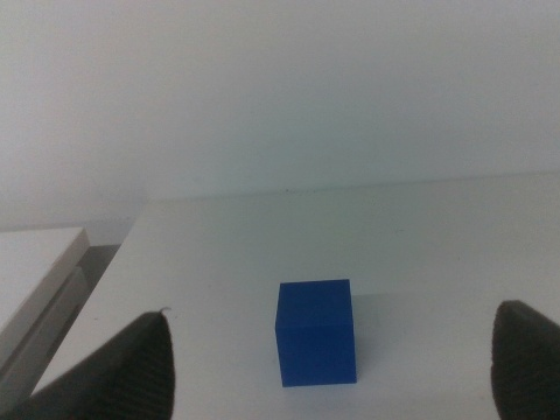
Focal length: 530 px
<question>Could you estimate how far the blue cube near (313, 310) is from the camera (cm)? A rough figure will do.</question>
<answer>35 cm</answer>
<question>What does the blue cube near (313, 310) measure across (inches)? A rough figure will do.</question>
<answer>2 in</answer>
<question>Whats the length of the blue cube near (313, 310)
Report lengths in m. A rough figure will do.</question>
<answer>0.07 m</answer>
